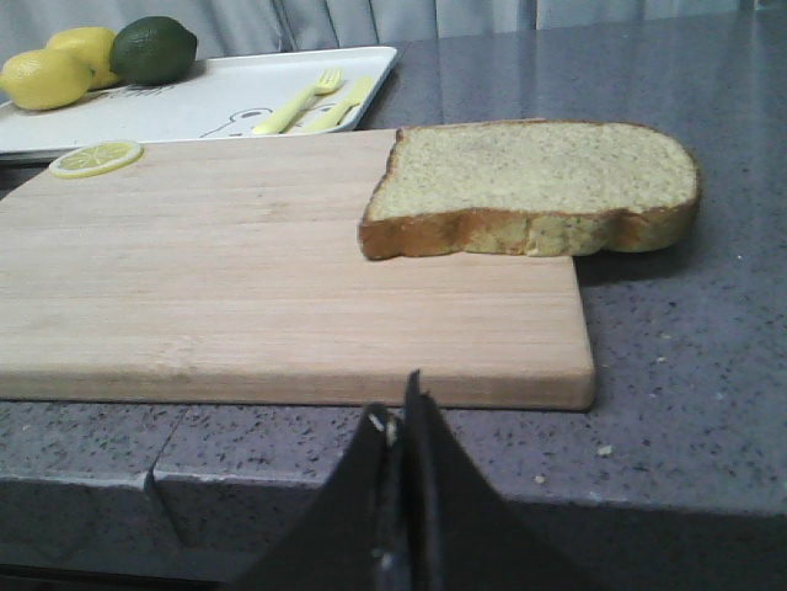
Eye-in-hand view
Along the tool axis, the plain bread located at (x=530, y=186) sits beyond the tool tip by 15.8 cm.
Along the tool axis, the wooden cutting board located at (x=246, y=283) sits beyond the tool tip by 13.6 cm.
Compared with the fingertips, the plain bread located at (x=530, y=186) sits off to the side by 5.9 cm to the right.
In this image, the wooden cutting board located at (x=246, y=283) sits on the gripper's left.
